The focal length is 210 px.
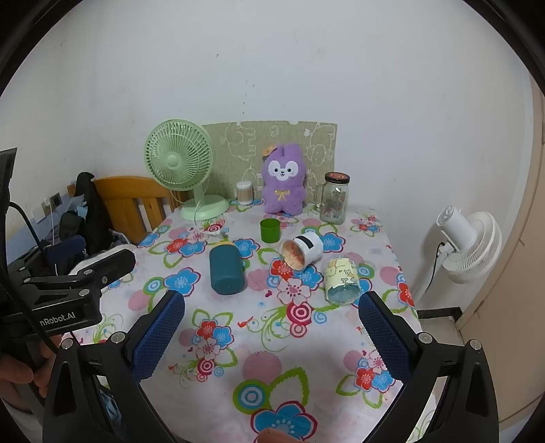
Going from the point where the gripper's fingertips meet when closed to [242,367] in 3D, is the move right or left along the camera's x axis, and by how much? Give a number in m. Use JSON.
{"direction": "left", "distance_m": 0.044}

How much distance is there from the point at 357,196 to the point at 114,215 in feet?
3.770

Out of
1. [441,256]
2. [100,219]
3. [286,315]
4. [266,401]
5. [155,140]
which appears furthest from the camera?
[100,219]

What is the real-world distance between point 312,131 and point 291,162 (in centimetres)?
13.2

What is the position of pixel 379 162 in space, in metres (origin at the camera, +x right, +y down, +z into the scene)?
(0.366, -0.236, 0.611)

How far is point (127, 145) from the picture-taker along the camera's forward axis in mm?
700

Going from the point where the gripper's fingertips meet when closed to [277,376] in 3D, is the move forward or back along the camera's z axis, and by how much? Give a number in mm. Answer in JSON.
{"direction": "forward", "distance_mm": 123}

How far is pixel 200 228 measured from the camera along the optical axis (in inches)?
23.69

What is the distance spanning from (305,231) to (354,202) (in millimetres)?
262

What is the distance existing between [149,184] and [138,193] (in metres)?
0.087

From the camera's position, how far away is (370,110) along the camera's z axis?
1.723ft

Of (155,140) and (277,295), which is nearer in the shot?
(277,295)

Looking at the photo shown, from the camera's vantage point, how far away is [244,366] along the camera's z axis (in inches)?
10.42

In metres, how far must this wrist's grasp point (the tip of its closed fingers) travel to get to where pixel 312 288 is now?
0.291

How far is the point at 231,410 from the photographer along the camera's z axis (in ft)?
0.667

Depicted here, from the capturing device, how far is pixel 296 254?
1.568 feet

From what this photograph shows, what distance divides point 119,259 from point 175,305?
68mm

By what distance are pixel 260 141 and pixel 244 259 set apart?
403 mm

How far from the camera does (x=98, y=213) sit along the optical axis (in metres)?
0.781

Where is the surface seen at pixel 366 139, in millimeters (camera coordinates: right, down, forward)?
(308, -303, 581)

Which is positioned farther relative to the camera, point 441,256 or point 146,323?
point 441,256

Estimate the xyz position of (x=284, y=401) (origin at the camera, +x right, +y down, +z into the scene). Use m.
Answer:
(0.019, 0.229, 0.216)

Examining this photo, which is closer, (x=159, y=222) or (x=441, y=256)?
(x=441, y=256)

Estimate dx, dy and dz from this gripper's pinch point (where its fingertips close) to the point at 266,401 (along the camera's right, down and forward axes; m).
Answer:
(-0.007, 0.193, 0.088)

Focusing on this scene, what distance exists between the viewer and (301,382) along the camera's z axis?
241 millimetres

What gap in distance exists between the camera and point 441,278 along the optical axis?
2.705 feet

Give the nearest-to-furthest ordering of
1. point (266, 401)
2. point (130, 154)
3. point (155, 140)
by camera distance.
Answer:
1. point (266, 401)
2. point (155, 140)
3. point (130, 154)
